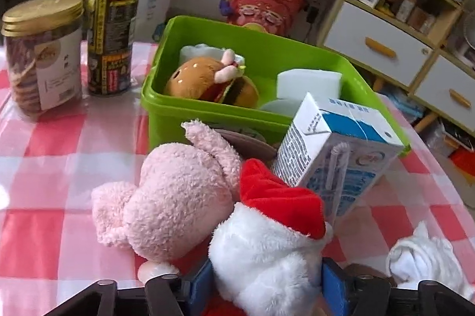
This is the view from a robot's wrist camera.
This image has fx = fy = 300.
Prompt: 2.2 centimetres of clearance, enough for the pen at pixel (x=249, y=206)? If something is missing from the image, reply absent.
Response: absent

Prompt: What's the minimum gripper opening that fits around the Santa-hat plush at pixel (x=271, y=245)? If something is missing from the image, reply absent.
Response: 5.2 centimetres

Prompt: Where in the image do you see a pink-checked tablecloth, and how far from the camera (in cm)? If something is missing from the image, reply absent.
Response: (x=33, y=166), 18.9 centimetres

